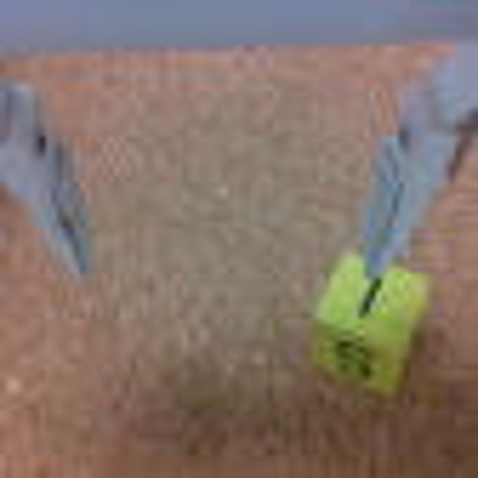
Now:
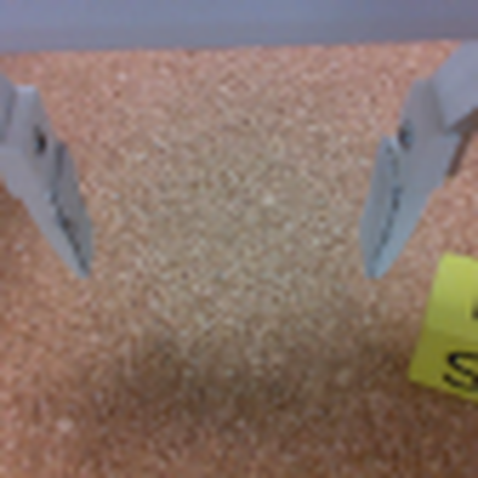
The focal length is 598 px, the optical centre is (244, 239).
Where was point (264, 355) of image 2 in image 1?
[191, 330]
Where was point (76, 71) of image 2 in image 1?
[73, 58]
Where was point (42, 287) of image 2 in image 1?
[12, 257]
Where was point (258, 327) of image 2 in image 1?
[191, 304]
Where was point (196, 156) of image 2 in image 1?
[166, 144]
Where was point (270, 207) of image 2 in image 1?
[223, 196]
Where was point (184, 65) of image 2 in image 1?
[172, 55]
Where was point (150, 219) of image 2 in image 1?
[115, 201]
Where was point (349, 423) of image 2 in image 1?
[251, 394]
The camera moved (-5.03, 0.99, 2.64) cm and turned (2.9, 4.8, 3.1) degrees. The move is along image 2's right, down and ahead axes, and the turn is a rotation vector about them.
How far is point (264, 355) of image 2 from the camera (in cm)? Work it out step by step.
Same point in image 1: (191, 330)
Lens distortion: small
Corrected for the turn = (191, 330) rotated by (-2.9, -4.8, -3.1) degrees = (145, 367)
Parallax in x = 145 - 264 = -119 px
Pixels from centre = 145 - 244 = -99 px
Depth = (focal length * move right - pixels from centre * move ahead) / parallax = (598 * (-5.03) - (-99) * 2.64) / (-119) = (-3007.94 - (-261.36)) / (-119) = -2746.58 / (-119) = 23.1 cm
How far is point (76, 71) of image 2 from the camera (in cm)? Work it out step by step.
Same point in image 1: (73, 58)
Lens distortion: small
Corrected for the turn = (73, 58) rotated by (-2.9, -4.8, -3.1) degrees = (11, 97)
Parallax in x = 11 - 76 = -65 px
Pixels from centre = 11 - 244 = -233 px
Depth = (focal length * move right - pixels from centre * move ahead) / parallax = (598 * (-5.03) - (-233) * 2.64) / (-65) = (-3007.94 - (-615.12)) / (-65) = -2392.82 / (-65) = 36.8 cm
